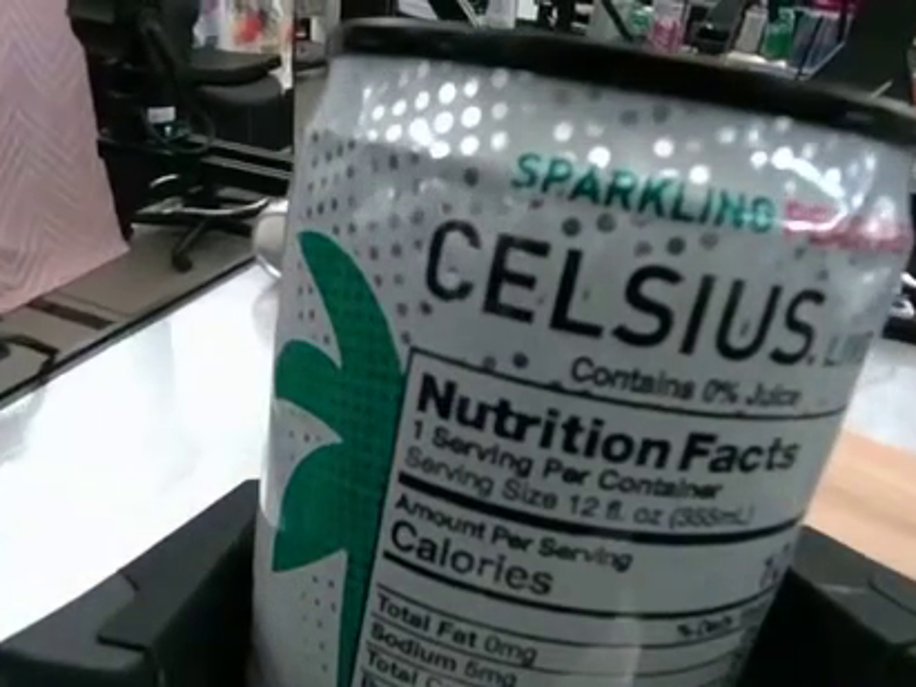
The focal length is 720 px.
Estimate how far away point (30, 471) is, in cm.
31.1
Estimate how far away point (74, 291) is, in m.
2.214
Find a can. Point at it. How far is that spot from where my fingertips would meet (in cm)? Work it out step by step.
Where the fingertips would meet: pixel (466, 523), depth ≈ 10.9 cm
Can: pixel (602, 226), depth ≈ 5.1 cm
Forward = object depth - fingertip depth = 5.1 - 10.9 = -5.8 cm
Right of the fingertips ≈ 0.4 cm
Down from the fingertips ≈ -3.1 cm
Distance = √(forward² + right² + down²) = √((-5.8)² + 0.4² + (-3.1)²) = 6.6 cm
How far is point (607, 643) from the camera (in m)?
0.061
